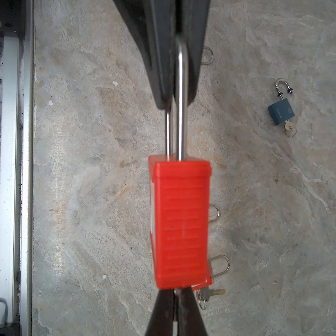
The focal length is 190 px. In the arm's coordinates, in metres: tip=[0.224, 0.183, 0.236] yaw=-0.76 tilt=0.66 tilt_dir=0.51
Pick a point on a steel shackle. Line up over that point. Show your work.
Steel shackle: at (181, 124)
Going straight down, the gripper lands at: (136, 235)
Gap right in the picture ≈ -0.003 m
Gap up in the picture ≈ 0.065 m
Picture right, in the arm's axes = (cos(yaw), sin(yaw)) = (cos(-0.76), sin(-0.76)) = (0.725, -0.689)
Picture up, in the arm's axes = (-sin(yaw), cos(yaw)) = (0.689, 0.725)
Move = gap right · picture right + gap up · picture up = -0.003 · (0.725, -0.689) + 0.065 · (0.689, 0.725) = (0.043, 0.049) m
Goal = tip + move = (0.224, 0.183) + (0.043, 0.049) = (0.267, 0.232) m
Distance to move = √(0.043² + 0.049²) = 0.065 m
Already lined up (within 0.02 m)? 0.065 ≥ 0.02, so no
